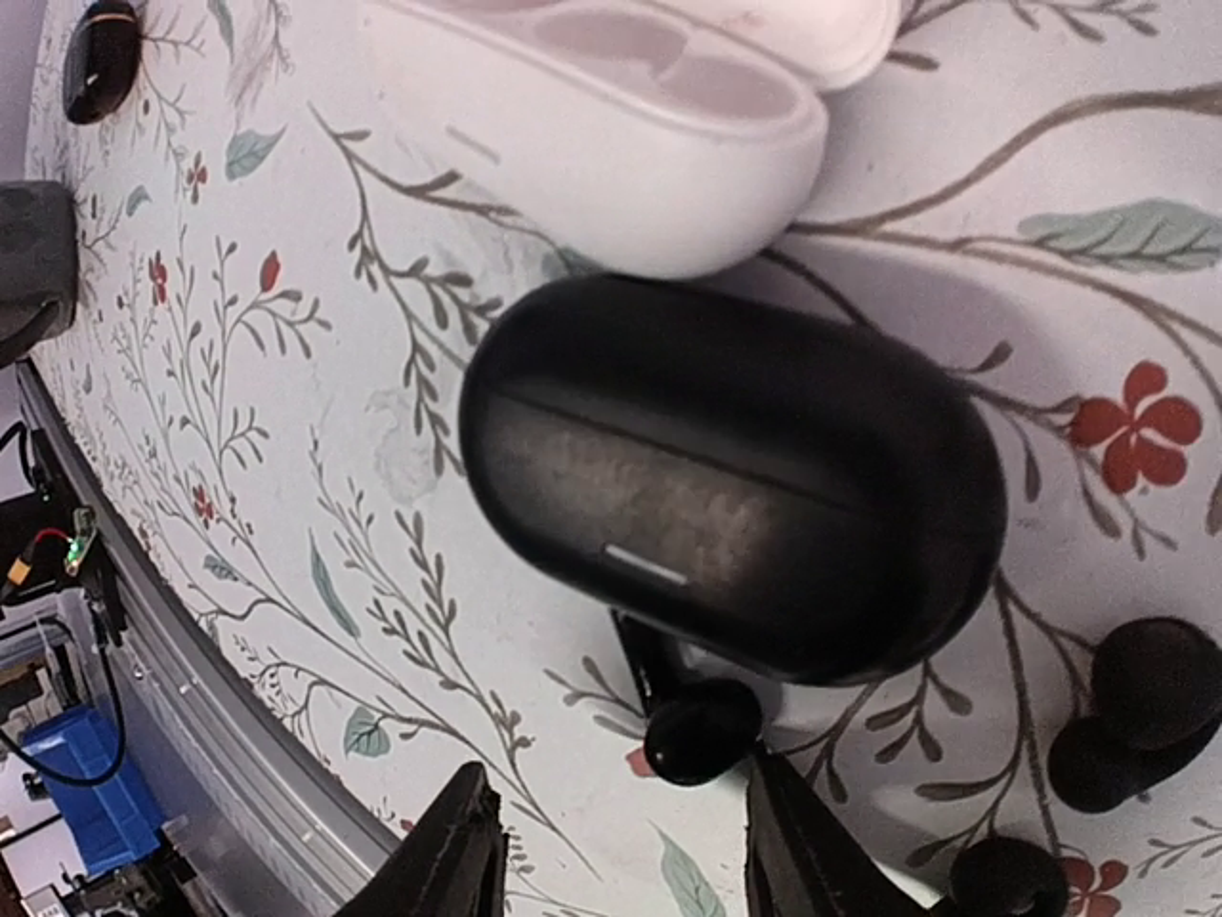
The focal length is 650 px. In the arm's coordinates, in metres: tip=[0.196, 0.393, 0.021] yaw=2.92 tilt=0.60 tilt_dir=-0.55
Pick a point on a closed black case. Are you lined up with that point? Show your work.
Closed black case: at (736, 476)
Spot straight below the gripper: (661, 744)
Gap right in the picture ≈ 0.020 m
Gap up in the picture ≈ 0.057 m
Picture right, in the arm's axes = (cos(yaw), sin(yaw)) = (cos(2.92), sin(2.92)) = (-0.976, 0.220)
Picture up, in the arm's axes = (-sin(yaw), cos(yaw)) = (-0.220, -0.976)
Move = gap right · picture right + gap up · picture up = 0.020 · (-0.976, 0.220) + 0.057 · (-0.220, -0.976) = (-0.032, -0.051) m
Target = tip + move = (0.196, 0.393) + (-0.032, -0.051) = (0.164, 0.342) m
Distance to move = √((-0.032)² + (-0.051)²) = 0.060 m
Lined up (within 0.02 m)? 0.060 ≥ 0.02, so no
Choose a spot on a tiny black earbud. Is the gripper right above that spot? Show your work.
Tiny black earbud: at (699, 728)
Spot straight below the gripper: (661, 744)
Gap right in the picture ≈ 0.010 m
Gap up in the picture ≈ 0.013 m
Picture right, in the arm's axes = (cos(yaw), sin(yaw)) = (cos(2.92), sin(2.92)) = (-0.976, 0.220)
Picture up, in the arm's axes = (-sin(yaw), cos(yaw)) = (-0.220, -0.976)
Move = gap right · picture right + gap up · picture up = 0.010 · (-0.976, 0.220) + 0.013 · (-0.220, -0.976) = (-0.013, -0.010) m
Target = tip + move = (0.196, 0.393) + (-0.013, -0.010) = (0.183, 0.383) m
Distance to move = √((-0.013)² + (-0.010)²) = 0.016 m
Lined up (within 0.02 m)? 0.016 < 0.02, so yes
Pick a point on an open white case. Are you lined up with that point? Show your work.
Open white case: at (629, 115)
Spot straight below the gripper: (661, 744)
Gap right in the picture ≈ 0.011 m (as if seen from straight overhead; perspective puts the point's pixel left of the landing spot)
Gap up in the picture ≈ 0.091 m
Picture right, in the arm's axes = (cos(yaw), sin(yaw)) = (cos(2.92), sin(2.92)) = (-0.976, 0.220)
Picture up, in the arm's axes = (-sin(yaw), cos(yaw)) = (-0.220, -0.976)
Move = gap right · picture right + gap up · picture up = 0.011 · (-0.976, 0.220) + 0.091 · (-0.220, -0.976) = (-0.031, -0.086) m
Target = tip + move = (0.196, 0.393) + (-0.031, -0.086) = (0.165, 0.307) m
Distance to move = √((-0.031)² + (-0.086)²) = 0.091 m
Lined up (within 0.02 m)? 0.091 ≥ 0.02, so no
